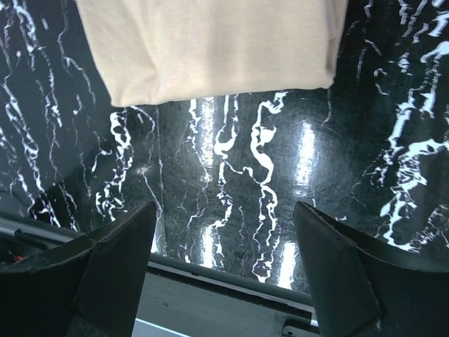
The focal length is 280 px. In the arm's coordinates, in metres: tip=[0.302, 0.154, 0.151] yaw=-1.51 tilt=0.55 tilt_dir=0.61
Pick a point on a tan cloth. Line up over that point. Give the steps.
Tan cloth: pixel (161, 50)
Going straight down, the gripper lands at: (269, 136)
Offset right in the image ≈ -0.089 m
Offset up in the image ≈ 0.079 m
Image right, in the arm's axes = (cos(yaw), sin(yaw)) = (cos(-1.51), sin(-1.51)) = (0.061, -0.998)
Image up, in the arm's axes = (-sin(yaw), cos(yaw)) = (0.998, 0.061)
Move = offset right × image right + offset up × image up = -0.089 × (0.061, -0.998) + 0.079 × (0.998, 0.061) = (0.073, 0.094) m
Goal = tip + move = (0.302, 0.154) + (0.073, 0.094) = (0.375, 0.248) m
Length of the move = √(0.073² + 0.094²) = 0.119 m
Lined up already (within 0.02 m)? 0.119 ≥ 0.02, so no
